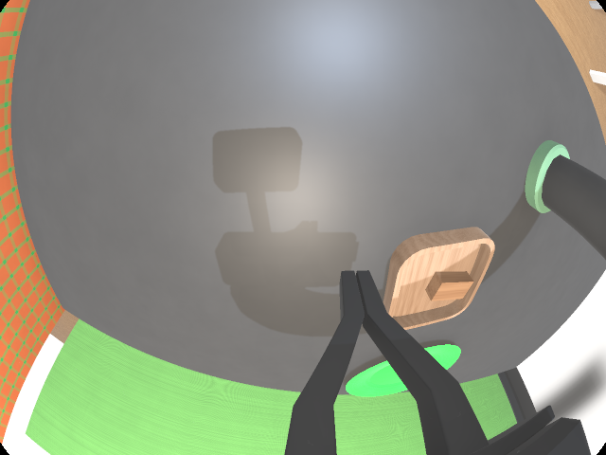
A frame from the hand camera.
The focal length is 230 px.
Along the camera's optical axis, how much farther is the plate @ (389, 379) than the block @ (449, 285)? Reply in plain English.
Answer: It's 18.5 cm deeper.
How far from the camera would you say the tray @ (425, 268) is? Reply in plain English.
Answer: About 22.8 cm from the camera.
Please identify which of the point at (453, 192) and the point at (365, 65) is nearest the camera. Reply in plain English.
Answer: The point at (365, 65) is in front.
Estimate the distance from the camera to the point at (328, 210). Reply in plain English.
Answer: I'd estimate 19.3 cm.
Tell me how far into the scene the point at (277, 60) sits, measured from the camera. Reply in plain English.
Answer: The camera is 13.0 cm from the point at (277, 60).
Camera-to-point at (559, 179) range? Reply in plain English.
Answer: Maybe 12.8 cm.
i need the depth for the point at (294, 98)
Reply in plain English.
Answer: Approximately 14.5 cm.
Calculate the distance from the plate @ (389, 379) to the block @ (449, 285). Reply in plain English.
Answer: 32.4 cm or so.
